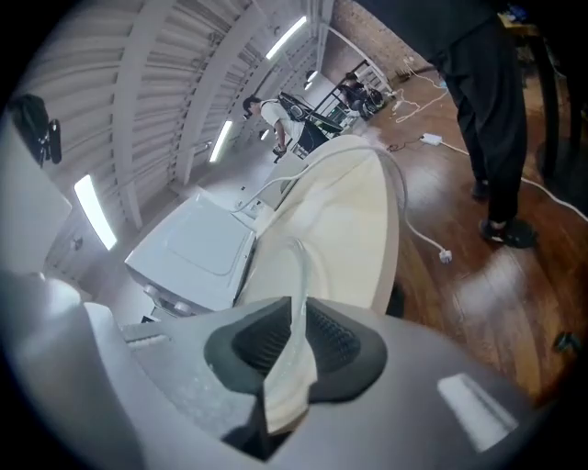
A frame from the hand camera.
Quick check: how far is the point at (303, 218) from the point at (388, 244) (meters)? -> 0.163 meters
What is the distance between the camera and the point at (340, 274) (meters)? -> 0.115 meters
Quick one: the point at (379, 293) or the point at (368, 197), which is farther out from the camera? -> the point at (368, 197)
What is the depth value of the point at (197, 215) (meters)? -> 0.309 meters
Estimate the distance from the camera to the point at (388, 244). [meters] -> 0.094 meters
Estimate depth: the point at (303, 218). [meters] -> 0.243 meters
What depth would a depth sensor at the camera report for the point at (353, 217) (meters)? -> 0.138 meters
Distance, the point at (353, 217) to the point at (197, 215) (meters)? -> 0.359 meters
